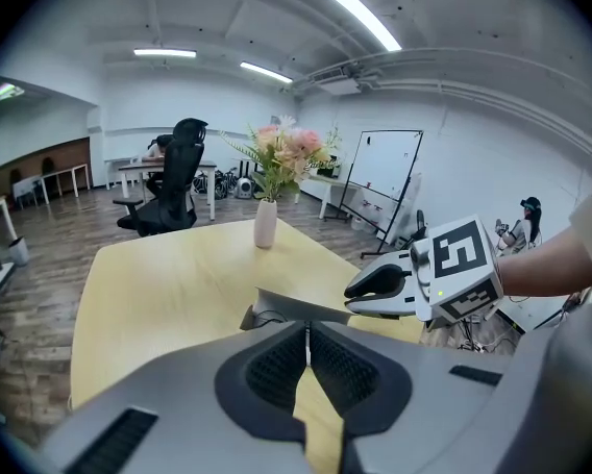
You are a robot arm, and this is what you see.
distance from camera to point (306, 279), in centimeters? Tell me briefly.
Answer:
Measured from the camera, point (306, 279) is 35.6 centimetres away.
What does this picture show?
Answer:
A wide-angle view from a gripper shows a light wooden table in a large white-walled room, with a second gripper at the right and office furniture in the background.
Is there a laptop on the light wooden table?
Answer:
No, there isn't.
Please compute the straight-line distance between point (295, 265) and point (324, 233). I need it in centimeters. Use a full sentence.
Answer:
Point (324, 233) lies at a distance from point (295, 265) of about 233.1 centimetres.
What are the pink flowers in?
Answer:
The pink flowers are in a pale vase.
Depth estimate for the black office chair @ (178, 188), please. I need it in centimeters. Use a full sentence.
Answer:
The camera's distance to the black office chair @ (178, 188) comes out to 104.0 centimetres.
